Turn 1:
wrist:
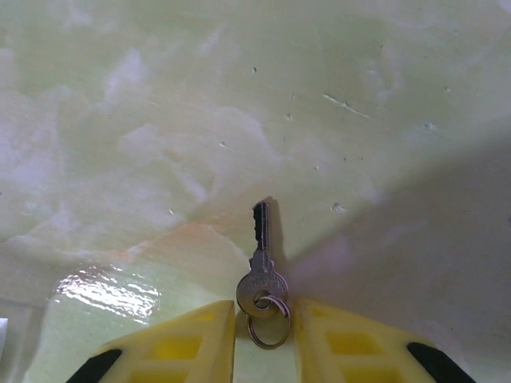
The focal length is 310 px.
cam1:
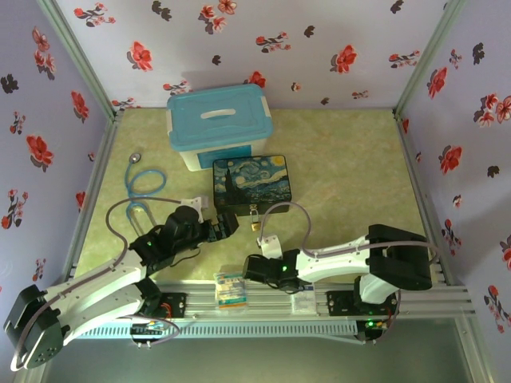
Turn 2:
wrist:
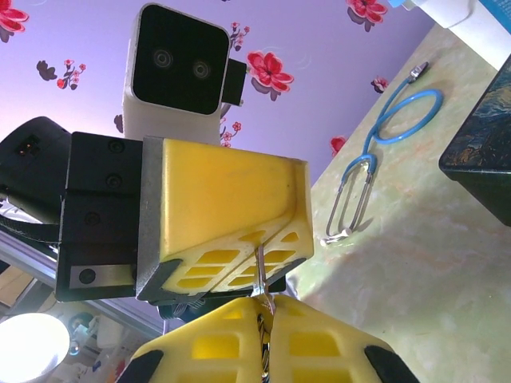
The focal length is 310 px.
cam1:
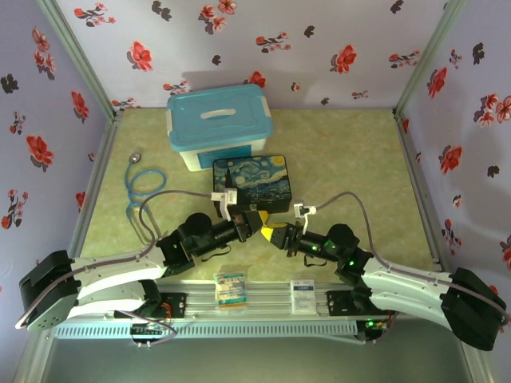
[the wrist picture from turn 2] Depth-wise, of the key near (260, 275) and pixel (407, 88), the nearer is the key near (260, 275).
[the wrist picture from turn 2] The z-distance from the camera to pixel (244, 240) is 3.1 inches.
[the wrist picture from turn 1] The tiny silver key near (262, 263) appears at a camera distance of 3.7 inches.
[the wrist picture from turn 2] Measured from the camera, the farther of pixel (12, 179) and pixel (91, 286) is pixel (12, 179).
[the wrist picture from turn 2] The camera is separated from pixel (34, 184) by 6.9 inches.
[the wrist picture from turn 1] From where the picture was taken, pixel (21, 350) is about 3.8 inches away.
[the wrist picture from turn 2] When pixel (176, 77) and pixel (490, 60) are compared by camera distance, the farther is pixel (490, 60).
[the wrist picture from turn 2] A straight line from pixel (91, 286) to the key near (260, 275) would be 3.0 inches long.
